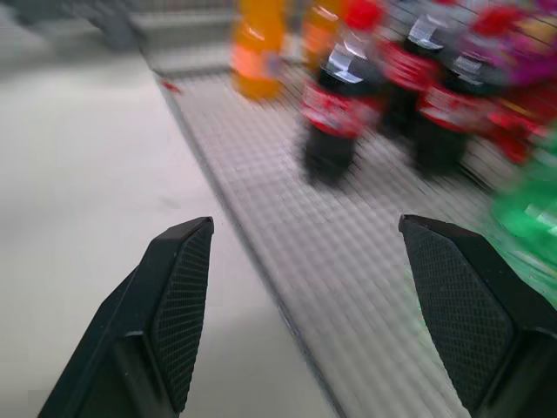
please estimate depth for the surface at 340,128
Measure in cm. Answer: The surface at 340,128 sits about 28.4 cm away.
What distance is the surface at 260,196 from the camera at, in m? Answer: The camera is 0.319 m from the surface at 260,196.
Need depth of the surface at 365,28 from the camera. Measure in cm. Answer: The surface at 365,28 sits about 24.8 cm away.
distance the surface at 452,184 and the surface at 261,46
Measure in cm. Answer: Straight line: 25.2 cm.
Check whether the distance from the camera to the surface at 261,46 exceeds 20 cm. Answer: Yes
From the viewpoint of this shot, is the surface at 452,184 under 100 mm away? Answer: No
